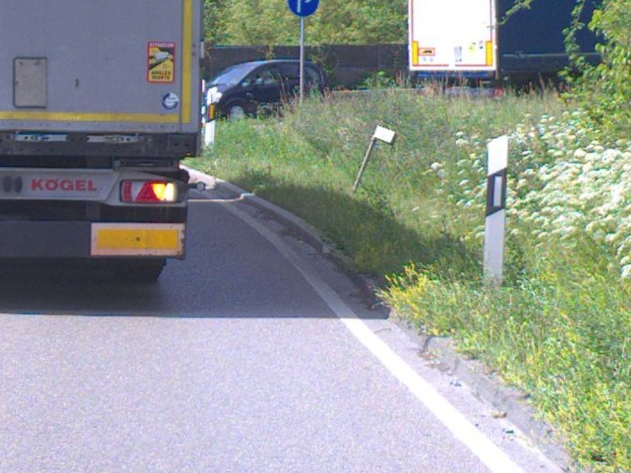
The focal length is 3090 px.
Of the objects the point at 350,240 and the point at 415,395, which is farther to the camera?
the point at 350,240

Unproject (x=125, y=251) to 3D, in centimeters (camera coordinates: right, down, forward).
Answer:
(-114, 9, 1864)

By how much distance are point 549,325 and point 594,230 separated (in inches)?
324

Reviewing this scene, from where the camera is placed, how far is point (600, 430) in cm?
1147

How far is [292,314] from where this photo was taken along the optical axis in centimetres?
1892

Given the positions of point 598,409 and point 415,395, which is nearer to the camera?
point 598,409

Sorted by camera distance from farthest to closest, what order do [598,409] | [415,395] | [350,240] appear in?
[350,240]
[415,395]
[598,409]

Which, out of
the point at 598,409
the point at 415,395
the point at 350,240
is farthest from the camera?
the point at 350,240

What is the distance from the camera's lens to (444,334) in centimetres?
1680

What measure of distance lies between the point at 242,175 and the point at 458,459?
2400 centimetres

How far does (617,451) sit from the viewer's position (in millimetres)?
10527

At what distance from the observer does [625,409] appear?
37.4ft

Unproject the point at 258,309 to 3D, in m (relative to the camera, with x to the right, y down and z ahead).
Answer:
(-0.36, 0.46, 19.77)

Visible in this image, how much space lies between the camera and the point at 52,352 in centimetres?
1659

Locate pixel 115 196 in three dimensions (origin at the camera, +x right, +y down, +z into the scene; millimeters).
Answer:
(-1214, -243, 18721)

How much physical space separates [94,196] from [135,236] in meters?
0.37

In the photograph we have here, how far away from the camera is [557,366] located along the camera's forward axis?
13.9m

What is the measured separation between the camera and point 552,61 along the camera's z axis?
68.5m

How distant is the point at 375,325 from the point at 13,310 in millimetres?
2273

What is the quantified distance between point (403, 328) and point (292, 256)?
673 cm

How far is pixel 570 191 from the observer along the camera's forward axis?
26053 mm

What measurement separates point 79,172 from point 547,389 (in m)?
8.98
